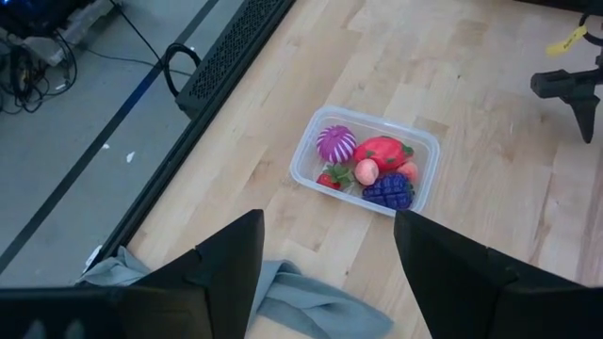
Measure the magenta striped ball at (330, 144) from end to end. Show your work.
Actual span ≈ 5.3 cm
Opposite edges: (317, 144), (355, 144)
Span in pixels = 355 - 317 = 38 px
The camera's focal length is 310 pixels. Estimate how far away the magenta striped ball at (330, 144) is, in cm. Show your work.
Distance from the camera = focal length · actual span / span in pixels = 310 · 5.3 / 38 = 43.2 cm
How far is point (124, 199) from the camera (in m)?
1.448
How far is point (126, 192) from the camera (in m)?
1.461
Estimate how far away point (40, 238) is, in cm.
142.9
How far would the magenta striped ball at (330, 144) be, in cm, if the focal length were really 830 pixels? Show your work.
Distance from the camera = focal length · actual span / span in pixels = 830 · 5.3 / 38 = 115.8 cm
